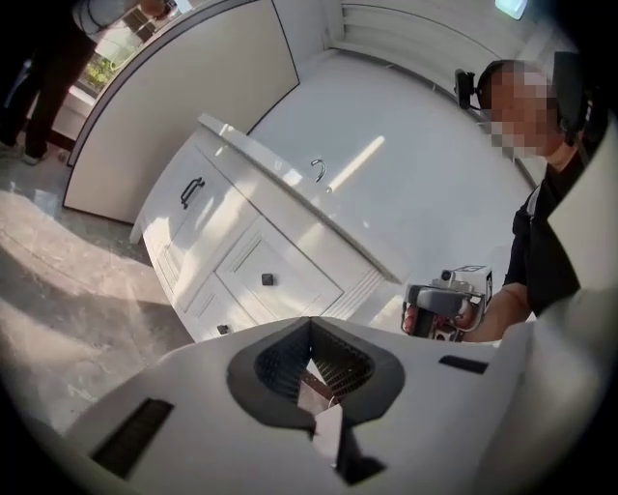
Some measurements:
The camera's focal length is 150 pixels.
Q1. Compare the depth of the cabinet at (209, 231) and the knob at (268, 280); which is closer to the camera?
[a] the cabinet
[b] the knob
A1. [b]

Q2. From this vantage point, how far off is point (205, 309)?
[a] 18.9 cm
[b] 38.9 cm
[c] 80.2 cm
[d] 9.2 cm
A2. [b]

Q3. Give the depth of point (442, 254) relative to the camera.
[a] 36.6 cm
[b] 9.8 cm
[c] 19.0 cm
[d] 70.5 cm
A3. [d]

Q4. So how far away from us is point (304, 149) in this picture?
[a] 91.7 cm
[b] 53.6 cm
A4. [a]

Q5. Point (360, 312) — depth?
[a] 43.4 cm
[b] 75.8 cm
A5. [b]

